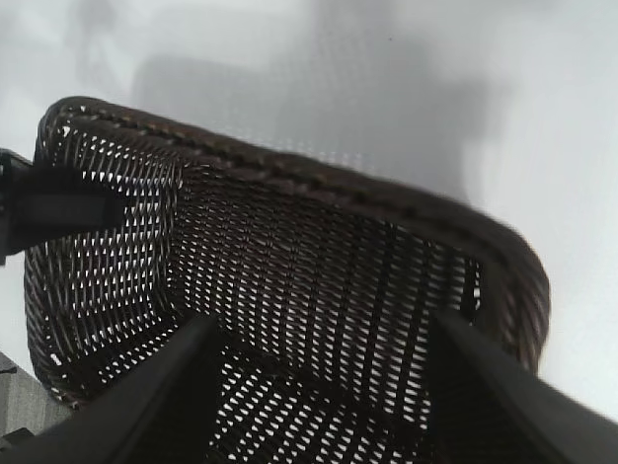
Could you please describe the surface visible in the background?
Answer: A smooth, whitish surface
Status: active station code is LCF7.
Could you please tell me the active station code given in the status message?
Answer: The active station code is LCF7.
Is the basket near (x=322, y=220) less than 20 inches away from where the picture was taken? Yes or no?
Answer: Yes
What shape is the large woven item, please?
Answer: Rectangular with rounded corners
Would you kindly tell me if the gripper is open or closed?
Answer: The gripper is open.
